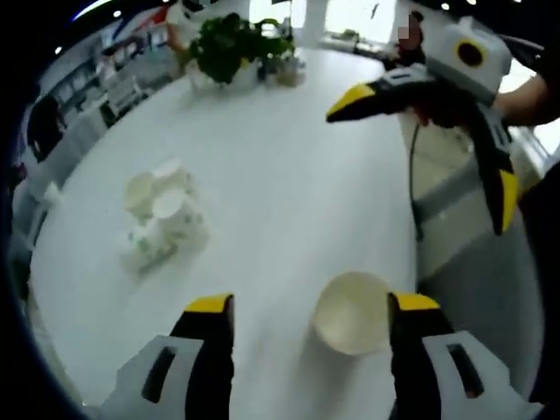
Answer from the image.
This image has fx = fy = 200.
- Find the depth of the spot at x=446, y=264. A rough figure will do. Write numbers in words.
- twenty-one centimetres
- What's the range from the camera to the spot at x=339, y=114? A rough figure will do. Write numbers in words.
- fourteen centimetres
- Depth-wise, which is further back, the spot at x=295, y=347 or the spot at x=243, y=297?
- the spot at x=243, y=297
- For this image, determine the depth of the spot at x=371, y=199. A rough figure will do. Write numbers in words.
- thirty-one centimetres
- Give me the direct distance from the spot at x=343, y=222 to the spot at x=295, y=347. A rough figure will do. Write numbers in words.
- nineteen centimetres
